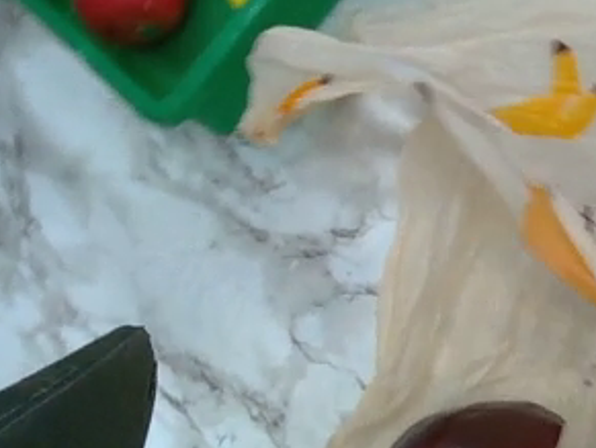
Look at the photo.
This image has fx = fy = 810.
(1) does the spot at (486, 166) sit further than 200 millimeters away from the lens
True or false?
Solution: true
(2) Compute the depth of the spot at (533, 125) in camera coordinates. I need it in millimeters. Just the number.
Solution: 281
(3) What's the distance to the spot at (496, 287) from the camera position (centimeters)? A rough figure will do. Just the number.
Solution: 37
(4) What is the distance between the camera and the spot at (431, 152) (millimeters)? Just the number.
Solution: 401
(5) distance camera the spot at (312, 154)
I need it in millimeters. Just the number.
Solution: 432
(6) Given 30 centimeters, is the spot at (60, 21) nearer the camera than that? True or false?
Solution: false
